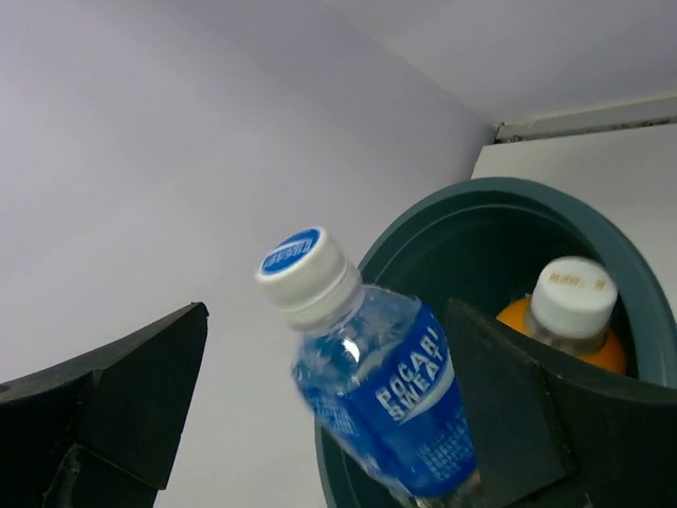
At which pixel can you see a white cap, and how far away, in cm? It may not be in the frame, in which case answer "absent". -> (572, 296), 16.4 cm
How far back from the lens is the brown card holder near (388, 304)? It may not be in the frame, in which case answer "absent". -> absent
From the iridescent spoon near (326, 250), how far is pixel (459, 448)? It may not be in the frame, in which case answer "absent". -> absent
